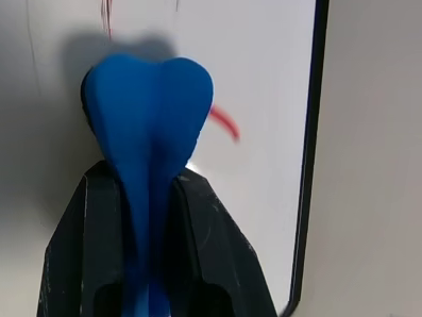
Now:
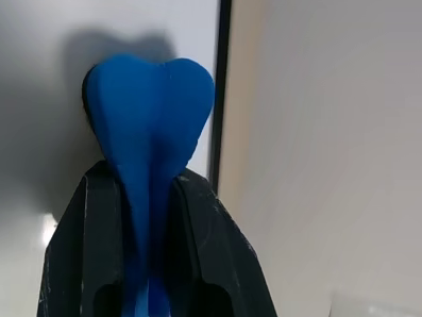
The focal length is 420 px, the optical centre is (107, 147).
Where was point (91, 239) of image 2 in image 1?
on the gripper
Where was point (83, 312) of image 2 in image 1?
on the gripper
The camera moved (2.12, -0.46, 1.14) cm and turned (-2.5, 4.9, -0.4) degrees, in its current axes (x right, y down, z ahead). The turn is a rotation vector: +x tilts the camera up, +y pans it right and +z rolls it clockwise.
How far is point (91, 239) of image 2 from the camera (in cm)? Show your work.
Match in image 1: it moves with the camera, so can't triangulate
Estimated depth: about 8.5 cm
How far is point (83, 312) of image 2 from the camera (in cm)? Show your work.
Match in image 1: it moves with the camera, so can't triangulate
Estimated depth: about 7.1 cm
